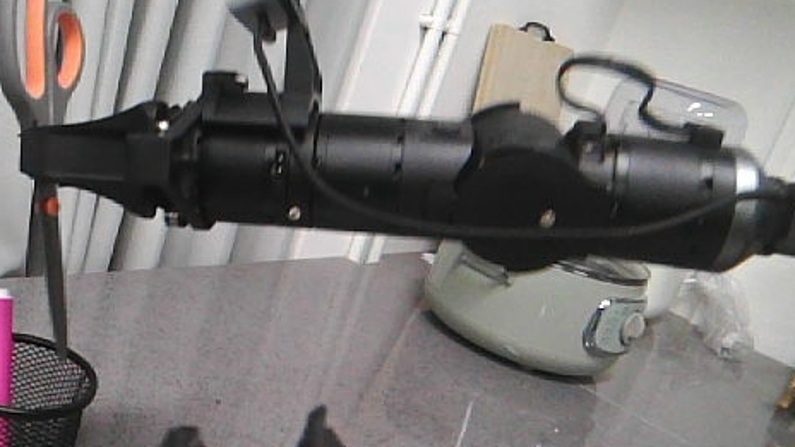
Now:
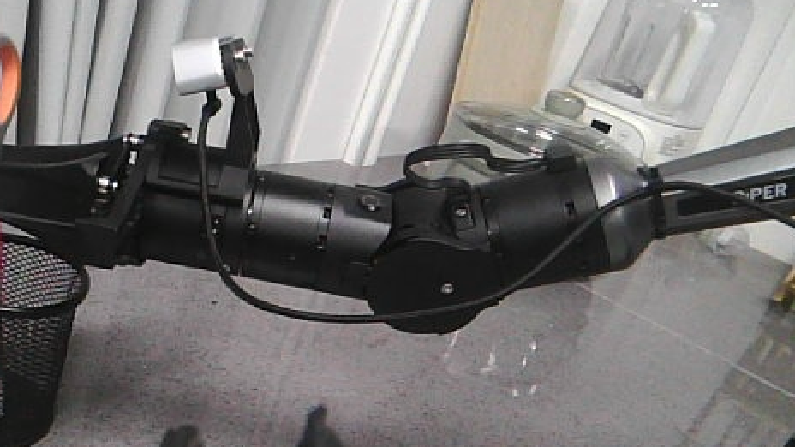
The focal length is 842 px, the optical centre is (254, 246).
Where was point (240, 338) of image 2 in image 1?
[244, 438]
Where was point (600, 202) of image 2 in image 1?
moved
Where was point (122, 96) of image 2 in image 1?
hidden
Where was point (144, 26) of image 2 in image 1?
hidden
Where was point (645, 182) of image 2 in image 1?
moved
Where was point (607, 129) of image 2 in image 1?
hidden
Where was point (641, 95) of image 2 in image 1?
hidden
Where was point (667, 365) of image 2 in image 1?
out of view
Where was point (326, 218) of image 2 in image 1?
moved
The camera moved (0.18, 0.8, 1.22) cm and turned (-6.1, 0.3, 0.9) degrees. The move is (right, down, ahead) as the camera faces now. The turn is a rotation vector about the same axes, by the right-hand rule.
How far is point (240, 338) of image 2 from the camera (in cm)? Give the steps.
In image 1: (244, 438)
Lens distortion: small
Without the rotation = (244, 438) rotated by (6.1, -0.3, -0.9) degrees = (242, 346)
Disparity in y = 346 - 338 = 8 px, too small to triangulate
Depth by eye ~ 65.3 cm
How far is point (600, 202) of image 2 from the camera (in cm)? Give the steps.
In image 1: it moved, so can't triangulate
Depth by eye ~ 37.7 cm
